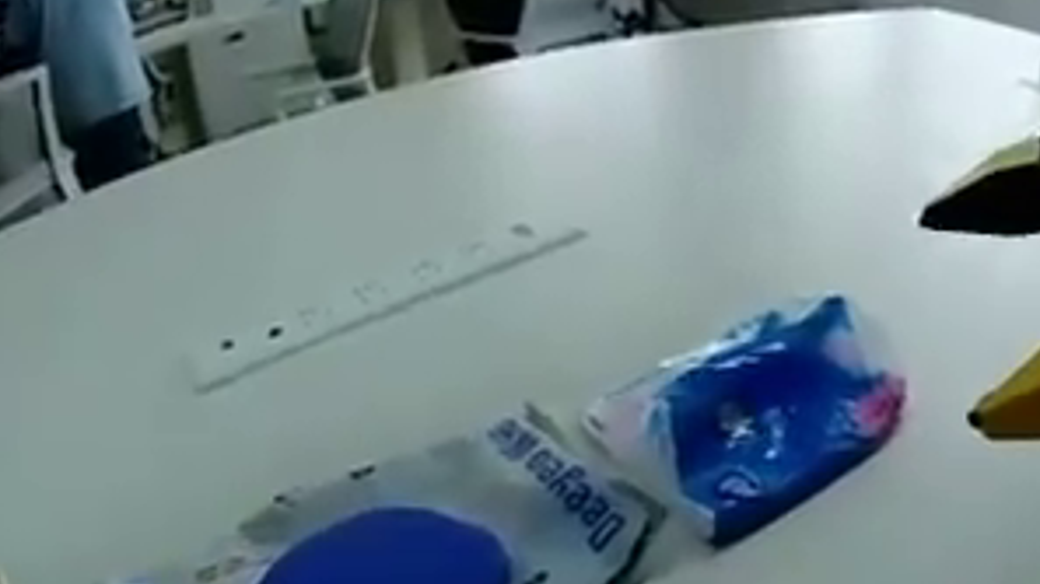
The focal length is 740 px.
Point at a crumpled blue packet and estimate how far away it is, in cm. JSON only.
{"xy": [758, 410], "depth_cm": 34.1}
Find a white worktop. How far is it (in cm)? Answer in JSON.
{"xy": [828, 201], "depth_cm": 57.2}
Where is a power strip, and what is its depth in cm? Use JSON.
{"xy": [390, 302], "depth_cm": 46.5}
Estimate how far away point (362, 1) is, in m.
1.998
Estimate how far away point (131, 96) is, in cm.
203.1
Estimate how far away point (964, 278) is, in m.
0.466
